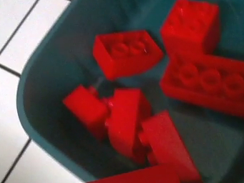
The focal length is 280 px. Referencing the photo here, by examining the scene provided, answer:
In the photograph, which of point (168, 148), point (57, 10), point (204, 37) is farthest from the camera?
point (57, 10)

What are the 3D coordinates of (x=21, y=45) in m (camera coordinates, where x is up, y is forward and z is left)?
(0.050, 0.306, 0.108)

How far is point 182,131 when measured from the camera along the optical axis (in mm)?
210

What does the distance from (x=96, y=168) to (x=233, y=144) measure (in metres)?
0.096

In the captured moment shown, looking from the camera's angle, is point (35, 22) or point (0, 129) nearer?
point (0, 129)

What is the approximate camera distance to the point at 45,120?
0.199 meters

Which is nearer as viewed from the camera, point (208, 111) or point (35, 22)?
point (208, 111)

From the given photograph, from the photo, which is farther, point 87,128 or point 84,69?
point 84,69

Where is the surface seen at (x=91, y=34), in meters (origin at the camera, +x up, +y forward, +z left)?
(0.046, 0.234, 0.025)

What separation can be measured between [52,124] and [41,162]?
5.4 cm

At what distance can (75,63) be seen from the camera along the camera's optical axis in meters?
0.230

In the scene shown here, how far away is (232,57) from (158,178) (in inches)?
6.73

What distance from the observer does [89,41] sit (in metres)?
0.234

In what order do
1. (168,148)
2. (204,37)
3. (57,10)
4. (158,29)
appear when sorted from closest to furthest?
(168,148) < (204,37) < (158,29) < (57,10)

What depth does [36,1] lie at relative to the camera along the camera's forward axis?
32.9cm

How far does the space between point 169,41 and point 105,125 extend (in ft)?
0.253

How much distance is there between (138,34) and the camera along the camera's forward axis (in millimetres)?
243

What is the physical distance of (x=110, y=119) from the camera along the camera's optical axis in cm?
19.9

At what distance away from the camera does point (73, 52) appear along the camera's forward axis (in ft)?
0.737

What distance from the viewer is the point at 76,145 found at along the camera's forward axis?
21.0 centimetres

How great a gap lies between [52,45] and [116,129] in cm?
7.8

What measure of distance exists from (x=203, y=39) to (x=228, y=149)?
0.253 ft

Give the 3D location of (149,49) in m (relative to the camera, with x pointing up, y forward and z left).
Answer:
(0.035, 0.237, -0.023)
